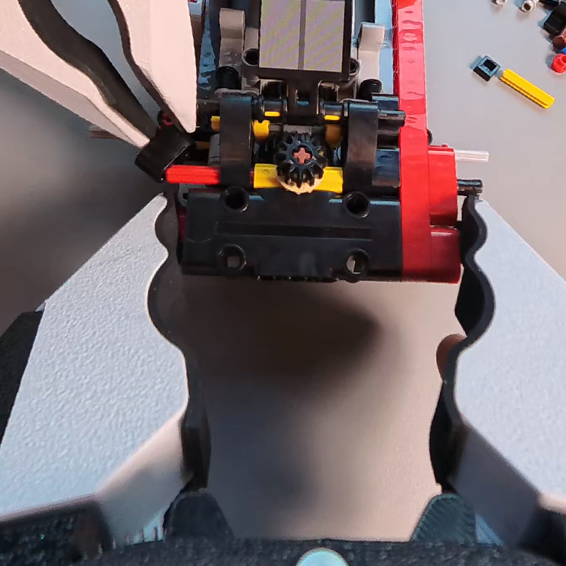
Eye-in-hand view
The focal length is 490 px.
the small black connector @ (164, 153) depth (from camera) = 13.0 cm
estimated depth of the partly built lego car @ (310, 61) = 12.0 cm
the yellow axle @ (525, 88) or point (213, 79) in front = Point (213, 79)
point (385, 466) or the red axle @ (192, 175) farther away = Point (385, 466)
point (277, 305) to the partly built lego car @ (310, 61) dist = 8.2 cm
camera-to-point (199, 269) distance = 12.9 cm
